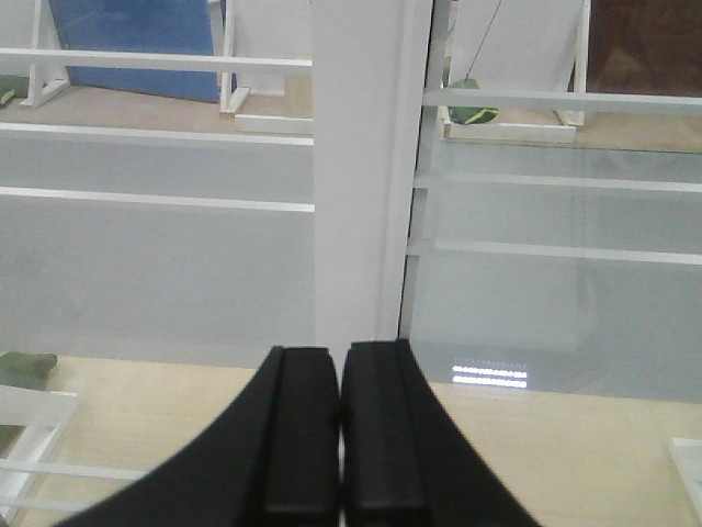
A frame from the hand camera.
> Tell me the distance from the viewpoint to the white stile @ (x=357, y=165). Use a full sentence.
In this image, the depth of the white stile @ (x=357, y=165) is roughly 40.5 cm.
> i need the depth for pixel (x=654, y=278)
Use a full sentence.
Along the camera's viewing axis, pixel (x=654, y=278) is 46.1 cm out.
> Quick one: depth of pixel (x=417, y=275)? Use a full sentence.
The distance between the lens and pixel (x=417, y=275) is 47.0 cm.
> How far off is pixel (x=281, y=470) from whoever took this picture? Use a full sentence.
From the lens, pixel (x=281, y=470) is about 8.1 cm away.
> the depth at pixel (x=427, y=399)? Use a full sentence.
Measured from the camera, pixel (x=427, y=399) is 9.6 cm away.
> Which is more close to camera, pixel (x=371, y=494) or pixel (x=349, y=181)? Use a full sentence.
Between pixel (x=371, y=494) and pixel (x=349, y=181), the one closer to the camera is pixel (x=371, y=494).
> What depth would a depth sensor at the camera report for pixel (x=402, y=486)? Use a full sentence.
Looking through the camera, pixel (x=402, y=486) is about 7.4 cm away.
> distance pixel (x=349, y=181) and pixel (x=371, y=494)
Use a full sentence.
From pixel (x=349, y=181) to pixel (x=371, y=494) it is 34.9 cm.
